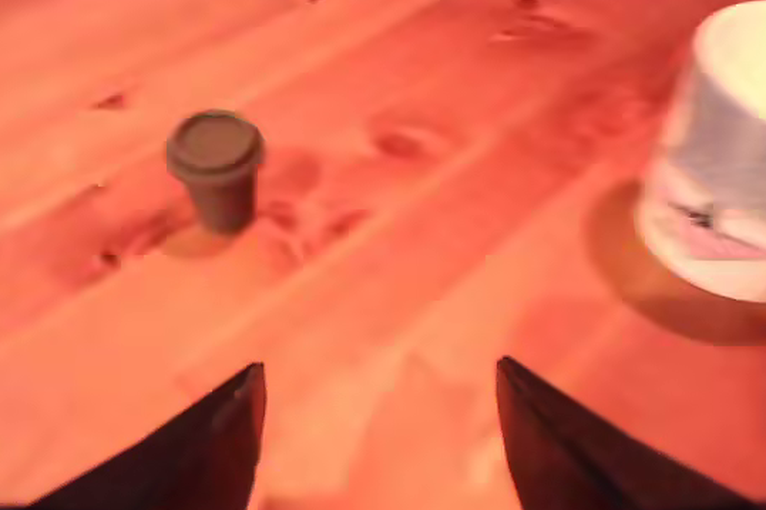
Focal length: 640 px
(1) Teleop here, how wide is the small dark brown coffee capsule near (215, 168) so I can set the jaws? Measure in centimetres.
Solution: 3.2 centimetres.
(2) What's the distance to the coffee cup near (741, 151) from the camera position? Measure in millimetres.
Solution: 201 millimetres.
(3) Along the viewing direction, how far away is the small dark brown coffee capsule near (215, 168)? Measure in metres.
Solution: 0.232 metres.
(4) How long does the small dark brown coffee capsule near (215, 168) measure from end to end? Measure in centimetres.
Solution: 4.8 centimetres.
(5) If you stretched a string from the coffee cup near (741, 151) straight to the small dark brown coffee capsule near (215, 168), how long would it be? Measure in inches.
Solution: 6.8 inches.
